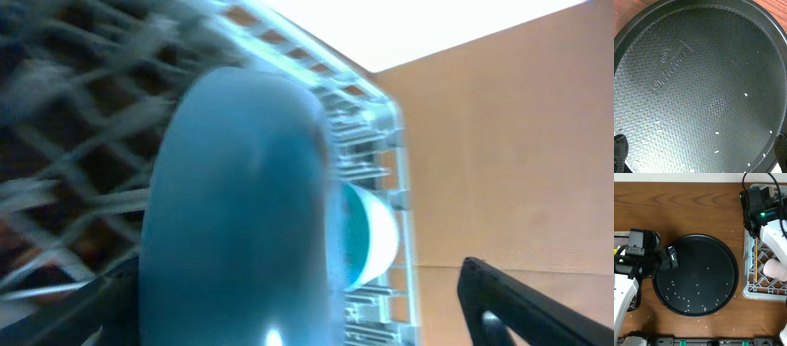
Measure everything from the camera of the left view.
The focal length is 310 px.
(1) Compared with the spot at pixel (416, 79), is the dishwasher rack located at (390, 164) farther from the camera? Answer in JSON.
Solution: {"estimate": false}
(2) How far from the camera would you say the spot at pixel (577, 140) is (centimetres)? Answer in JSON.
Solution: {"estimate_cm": 47.4}
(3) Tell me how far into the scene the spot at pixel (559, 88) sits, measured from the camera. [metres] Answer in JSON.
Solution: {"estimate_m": 0.492}
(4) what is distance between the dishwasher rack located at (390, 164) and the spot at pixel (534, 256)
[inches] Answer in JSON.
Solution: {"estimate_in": 11.1}
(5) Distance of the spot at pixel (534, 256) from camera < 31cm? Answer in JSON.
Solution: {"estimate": false}
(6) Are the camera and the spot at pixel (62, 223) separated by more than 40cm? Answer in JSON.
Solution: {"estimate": false}
